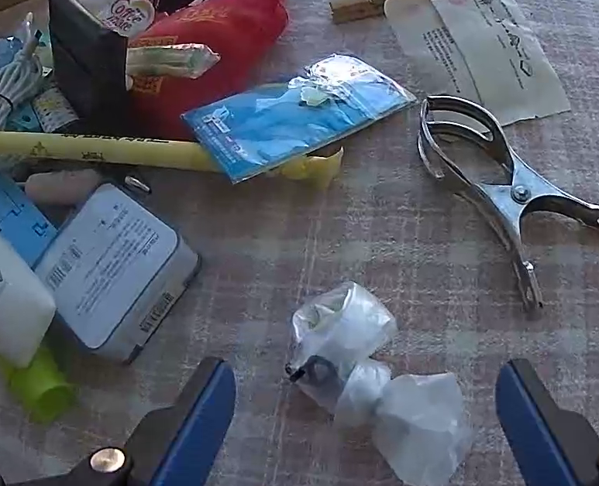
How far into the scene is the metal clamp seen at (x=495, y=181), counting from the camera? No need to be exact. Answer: approximately 0.21 m
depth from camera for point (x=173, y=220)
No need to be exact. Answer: approximately 0.24 m
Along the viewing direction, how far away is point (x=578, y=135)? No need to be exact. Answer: approximately 0.21 m
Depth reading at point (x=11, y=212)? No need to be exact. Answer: approximately 0.24 m
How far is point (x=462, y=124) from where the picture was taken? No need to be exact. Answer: approximately 0.22 m
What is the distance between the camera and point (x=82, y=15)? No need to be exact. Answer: approximately 0.21 m
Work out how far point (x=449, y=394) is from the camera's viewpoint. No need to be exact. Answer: approximately 0.14 m
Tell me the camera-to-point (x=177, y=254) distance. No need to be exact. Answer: approximately 0.20 m
